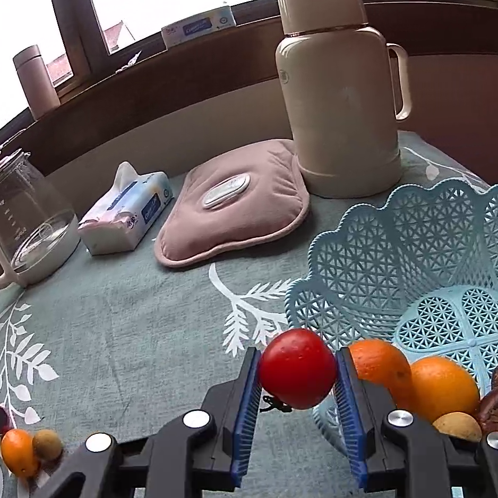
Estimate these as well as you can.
lens-to-light blue lattice basket distance (millimeters):
223
the red tomato near [297, 370] aperture needed (millimeters):
26
